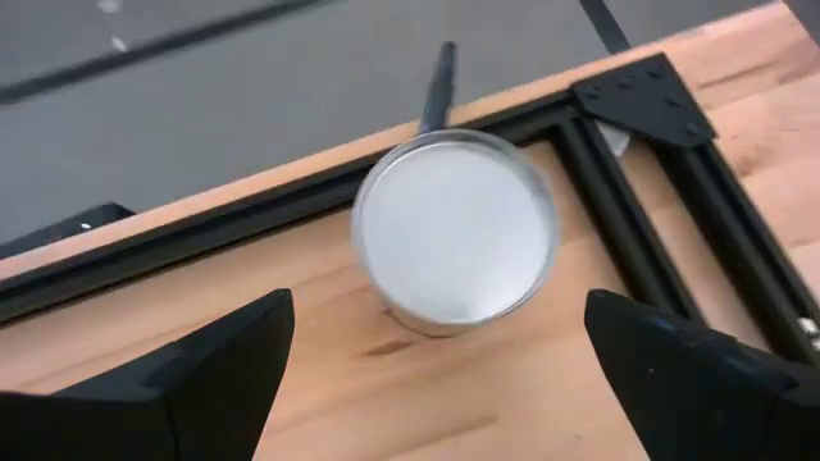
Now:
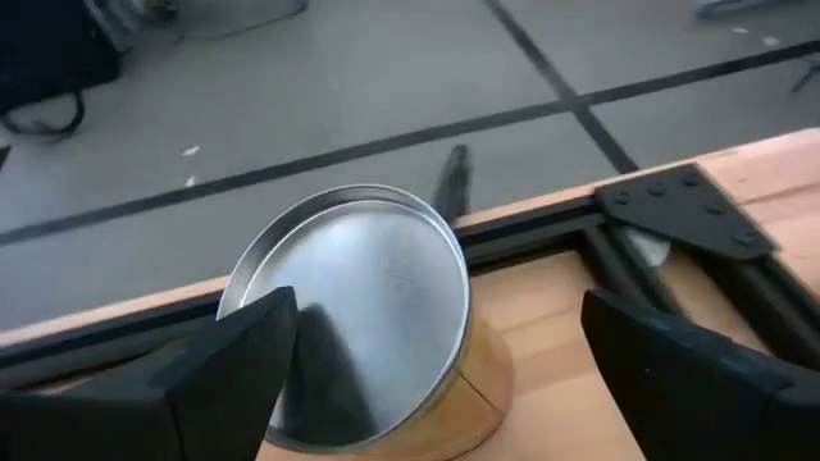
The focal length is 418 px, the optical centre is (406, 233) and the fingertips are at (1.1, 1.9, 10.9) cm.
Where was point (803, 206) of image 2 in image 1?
[748, 88]
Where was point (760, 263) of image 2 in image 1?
[701, 149]
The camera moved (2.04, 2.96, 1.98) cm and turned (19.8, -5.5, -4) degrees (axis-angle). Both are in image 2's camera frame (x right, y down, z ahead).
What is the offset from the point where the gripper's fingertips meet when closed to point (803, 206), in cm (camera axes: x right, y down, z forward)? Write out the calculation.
In image 1: (748, 88)
Lens distortion: small
Without the rotation = (748, 88) rotated by (-19.8, 5.5, 4) degrees = (806, 258)
Disparity in y = 258 − 206 = 52 px
Pixels from centre = 258 − 233 = 25 px
Depth = (focal length × move down − pixels from centre × move ahead) ÷ disparity = (418 × 2.96 − 25 × 1.98) ÷ 52 = (1237.28 − 49.5) ÷ 52 = 1187.78 ÷ 52 = 22.8 cm
Right of the camera ≈ 21.9 cm
Down from the camera ≈ -1.5 cm
Offset = (right, down, depth) − fingertips = (21.9, -1.5, 22.8) − (1.1, 1.9, 10.9) = (20.8, -3.4, 11.9) cm
Would closing now pinch that exact spot? no
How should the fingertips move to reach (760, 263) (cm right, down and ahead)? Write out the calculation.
In image 1: (701, 149)
Lens distortion: small
Without the rotation = (701, 149) rotated by (-19.8, 5.5, 4) degrees = (766, 318)
Disparity in y = 318 − 263 = 55 px
Pixels from centre = 318 − 233 = 85 px
Depth = (focal length × move down − pixels from centre × move ahead) ÷ disparity = (418 × 2.96 − 85 × 1.98) ÷ 55 = (1237.28 − 168.3) ÷ 55 = 1068.98 ÷ 55 = 19.4 cm
Right of the camera ≈ 16.6 cm
Down from the camera ≈ 1.4 cm
Offset = (right, down, depth) − fingertips = (16.6, 1.4, 19.4) − (1.1, 1.9, 10.9) = (15.5, -0.5, 8.5) cm
Would closing now pinch that exact spot? no
